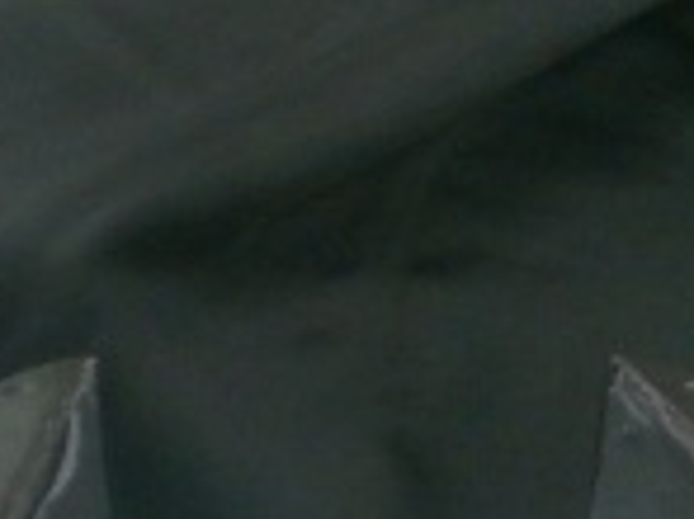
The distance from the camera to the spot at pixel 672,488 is 9cm.
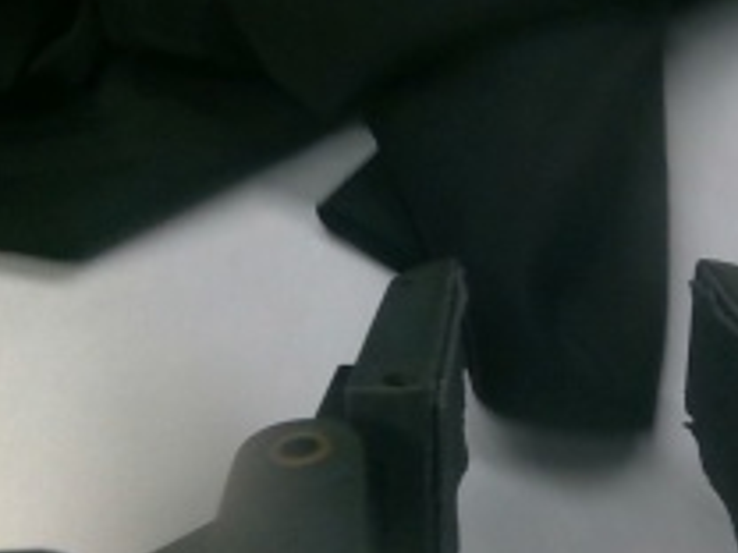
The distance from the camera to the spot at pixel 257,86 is 17cm.
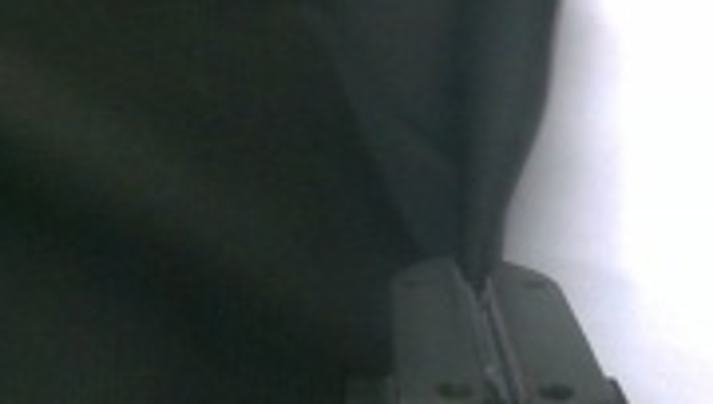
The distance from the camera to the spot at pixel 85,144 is 15cm.
